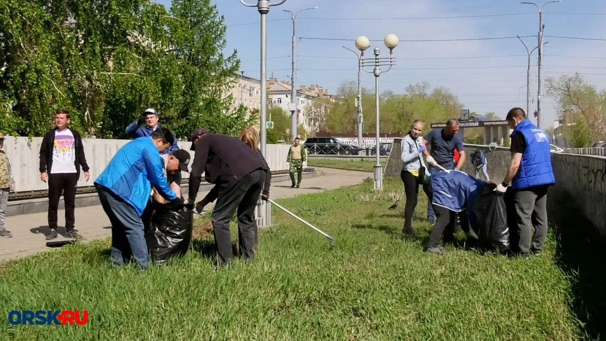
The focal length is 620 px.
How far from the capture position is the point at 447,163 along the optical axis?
9.08m

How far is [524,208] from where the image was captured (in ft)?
21.8

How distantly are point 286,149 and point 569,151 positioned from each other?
1509cm

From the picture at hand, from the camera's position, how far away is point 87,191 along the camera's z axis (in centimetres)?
1519

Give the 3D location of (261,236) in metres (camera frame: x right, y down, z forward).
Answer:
(-0.55, 0.88, 8.20)

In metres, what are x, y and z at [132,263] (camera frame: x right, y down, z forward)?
(-1.59, 0.87, 5.82)

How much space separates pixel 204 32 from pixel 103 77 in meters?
11.5

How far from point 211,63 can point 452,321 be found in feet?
88.0

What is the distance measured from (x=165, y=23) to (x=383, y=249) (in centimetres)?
1576

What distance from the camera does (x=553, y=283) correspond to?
5279 millimetres

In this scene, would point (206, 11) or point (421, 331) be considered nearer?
point (421, 331)

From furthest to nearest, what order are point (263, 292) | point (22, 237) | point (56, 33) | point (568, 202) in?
point (56, 33)
point (568, 202)
point (22, 237)
point (263, 292)

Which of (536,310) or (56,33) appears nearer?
(536,310)

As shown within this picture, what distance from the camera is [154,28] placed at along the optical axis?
20.2 metres

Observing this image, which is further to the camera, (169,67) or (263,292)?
(169,67)

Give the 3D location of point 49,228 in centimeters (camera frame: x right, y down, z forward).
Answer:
(-370, 85, 913)

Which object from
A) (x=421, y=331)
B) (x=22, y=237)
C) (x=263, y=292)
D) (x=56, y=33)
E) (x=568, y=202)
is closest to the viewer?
(x=421, y=331)

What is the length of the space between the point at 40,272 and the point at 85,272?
0.58 metres

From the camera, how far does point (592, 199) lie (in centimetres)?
844

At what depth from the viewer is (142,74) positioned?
66.1ft

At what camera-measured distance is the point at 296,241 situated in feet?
25.1

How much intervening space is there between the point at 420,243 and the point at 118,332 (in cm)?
435

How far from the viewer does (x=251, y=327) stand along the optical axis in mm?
4222
